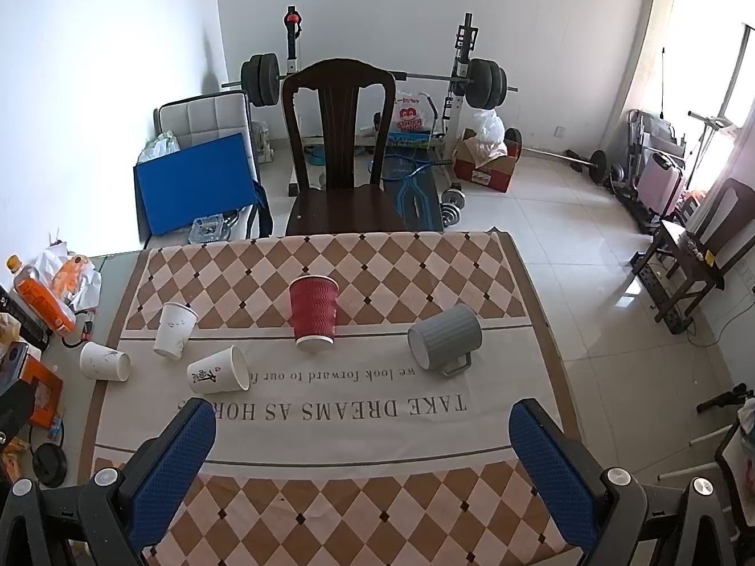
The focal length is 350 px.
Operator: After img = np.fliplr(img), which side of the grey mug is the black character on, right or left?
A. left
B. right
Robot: B
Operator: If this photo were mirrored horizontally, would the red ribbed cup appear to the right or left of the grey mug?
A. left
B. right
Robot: B
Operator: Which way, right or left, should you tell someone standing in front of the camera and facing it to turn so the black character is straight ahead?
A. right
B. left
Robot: A
